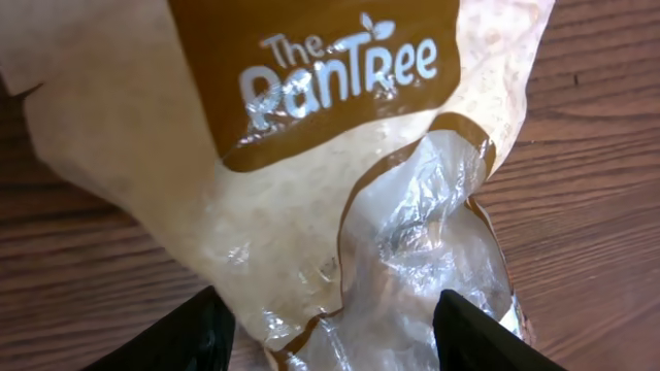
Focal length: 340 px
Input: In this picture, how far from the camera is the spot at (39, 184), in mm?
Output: 94 millimetres
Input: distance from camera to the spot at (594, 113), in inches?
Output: 6.5 inches
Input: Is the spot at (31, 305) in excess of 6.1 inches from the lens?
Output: no
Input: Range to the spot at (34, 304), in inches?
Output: 4.1 inches
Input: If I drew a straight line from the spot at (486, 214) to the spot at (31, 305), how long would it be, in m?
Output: 0.179 metres
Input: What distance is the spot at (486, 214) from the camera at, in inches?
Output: 6.3 inches
